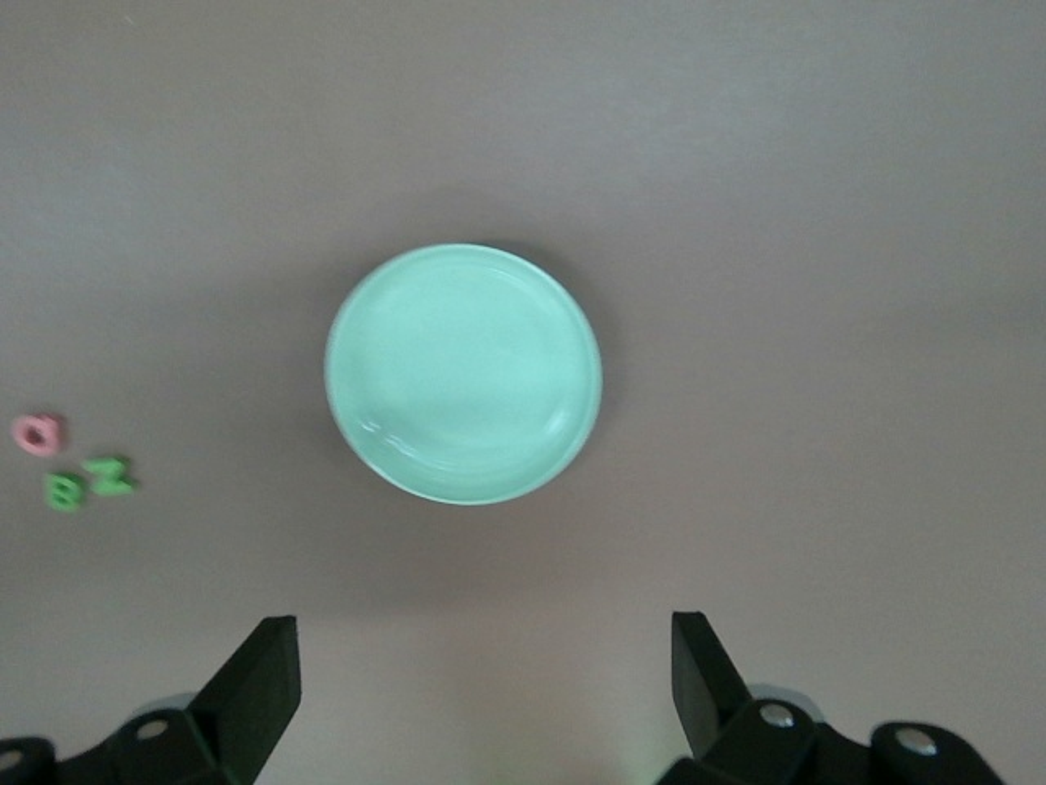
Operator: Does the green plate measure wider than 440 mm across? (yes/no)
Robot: no
